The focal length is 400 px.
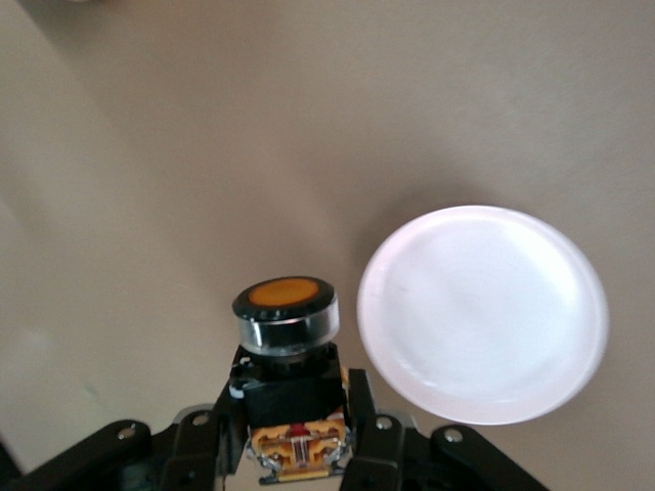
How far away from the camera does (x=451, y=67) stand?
1.013 ft

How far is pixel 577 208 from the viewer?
295 millimetres

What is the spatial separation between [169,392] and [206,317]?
0.119m

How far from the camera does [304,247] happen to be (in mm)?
381

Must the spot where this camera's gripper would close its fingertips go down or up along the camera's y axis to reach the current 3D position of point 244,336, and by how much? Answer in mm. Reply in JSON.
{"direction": "up", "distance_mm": 30}

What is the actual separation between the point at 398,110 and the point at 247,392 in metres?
0.270

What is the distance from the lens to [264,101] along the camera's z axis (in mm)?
370

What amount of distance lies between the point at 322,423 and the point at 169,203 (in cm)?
35.6

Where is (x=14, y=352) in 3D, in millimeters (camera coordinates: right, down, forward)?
(-456, 152, 567)

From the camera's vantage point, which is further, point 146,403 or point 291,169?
point 146,403

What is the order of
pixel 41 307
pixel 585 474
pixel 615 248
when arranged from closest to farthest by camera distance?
1. pixel 615 248
2. pixel 585 474
3. pixel 41 307

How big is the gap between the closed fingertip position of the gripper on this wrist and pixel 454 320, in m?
0.208

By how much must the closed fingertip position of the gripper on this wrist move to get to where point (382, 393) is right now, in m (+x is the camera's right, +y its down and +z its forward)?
(0.061, 0.080, 0.214)

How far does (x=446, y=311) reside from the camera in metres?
0.338

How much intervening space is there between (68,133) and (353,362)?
1.381 ft

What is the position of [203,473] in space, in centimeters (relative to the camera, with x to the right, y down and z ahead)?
(-2.9, 5.1, 8.9)

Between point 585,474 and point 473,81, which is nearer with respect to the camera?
point 473,81

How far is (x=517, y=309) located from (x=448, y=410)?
0.106 metres

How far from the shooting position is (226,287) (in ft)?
1.378

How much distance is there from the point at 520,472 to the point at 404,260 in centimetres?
25.2

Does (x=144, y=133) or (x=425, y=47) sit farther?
(x=144, y=133)

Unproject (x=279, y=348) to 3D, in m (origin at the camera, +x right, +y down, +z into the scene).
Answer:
(-0.016, 0.032, 0.126)

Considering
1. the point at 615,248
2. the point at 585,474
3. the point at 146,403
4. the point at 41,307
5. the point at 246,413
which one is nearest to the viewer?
the point at 246,413

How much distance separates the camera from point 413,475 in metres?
0.105

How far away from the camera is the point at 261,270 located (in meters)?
0.402

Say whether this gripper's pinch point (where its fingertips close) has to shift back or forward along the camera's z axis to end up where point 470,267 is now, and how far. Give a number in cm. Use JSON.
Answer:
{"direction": "forward", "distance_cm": 16.0}

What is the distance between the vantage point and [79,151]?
46.1 cm
